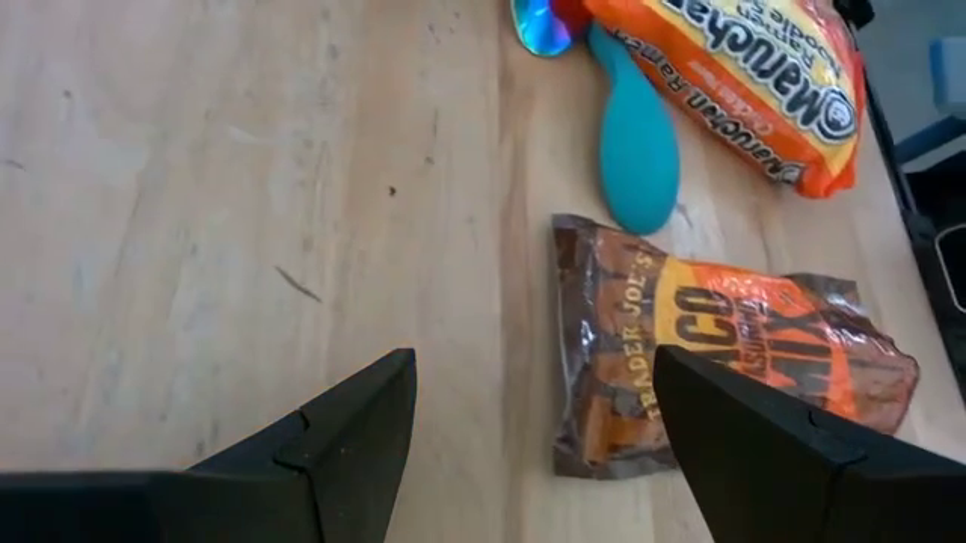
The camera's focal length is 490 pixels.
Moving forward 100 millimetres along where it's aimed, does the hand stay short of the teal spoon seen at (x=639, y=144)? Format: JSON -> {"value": false}
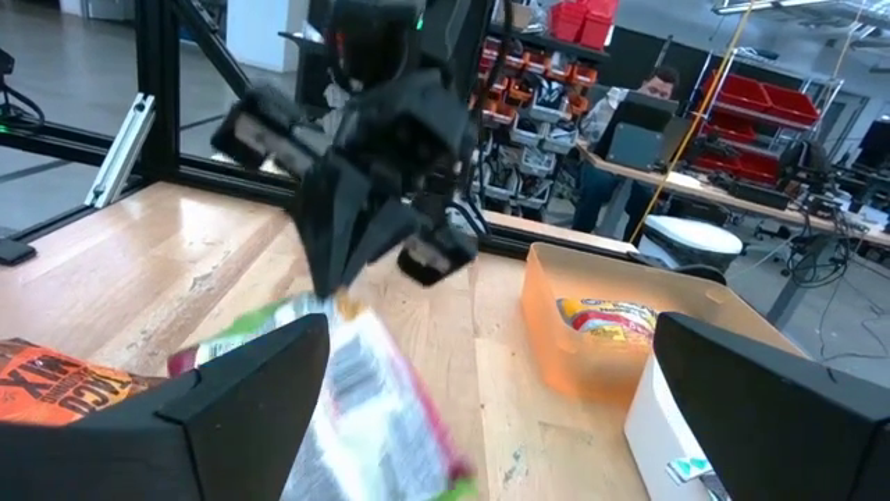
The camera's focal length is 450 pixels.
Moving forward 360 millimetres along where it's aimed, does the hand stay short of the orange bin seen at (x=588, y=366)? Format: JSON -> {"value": false}
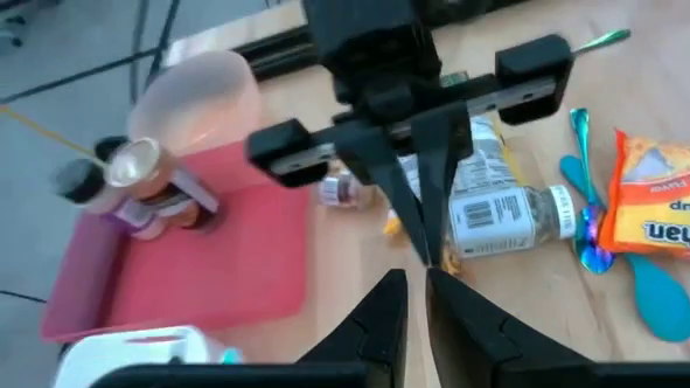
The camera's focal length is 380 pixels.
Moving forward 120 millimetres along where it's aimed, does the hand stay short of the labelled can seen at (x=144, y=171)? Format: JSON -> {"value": true}
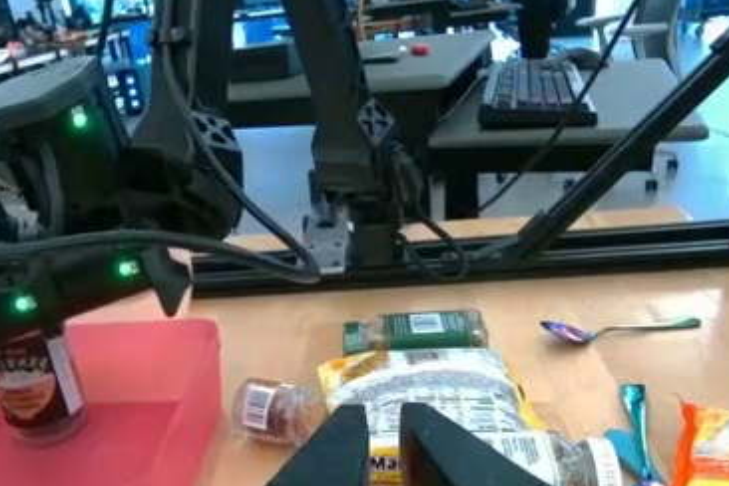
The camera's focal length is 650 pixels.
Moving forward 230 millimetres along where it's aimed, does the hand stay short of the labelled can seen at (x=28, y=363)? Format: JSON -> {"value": true}
